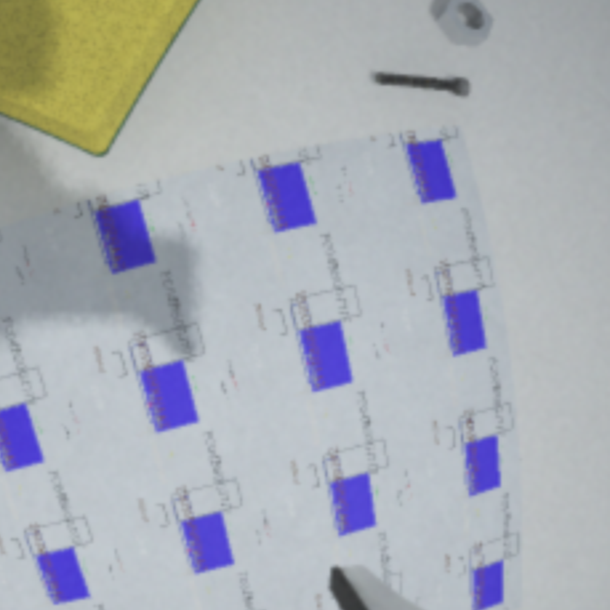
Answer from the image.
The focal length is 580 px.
> Distance of the nut at x=470, y=14 relative to pixel x=294, y=587?
~9.6 inches.
> How far does the nut at x=470, y=14 lie from the point of view of this shot?
~8.7 inches.
> Estimate the real-world distance between pixel x=438, y=443 and the bolt at x=430, y=83.
~5.4 inches.
> How far away from the viewer does the bolt at x=430, y=83 sit?
~8.4 inches.
> Work out how far pixel x=507, y=51 is from pixel x=41, y=352.
~8.8 inches.
> Which is closer to the camera if you compare pixel x=41, y=352 and pixel x=438, y=443?
Pixel x=41, y=352.
> Find the depth of pixel x=294, y=587.
~8.3 inches.
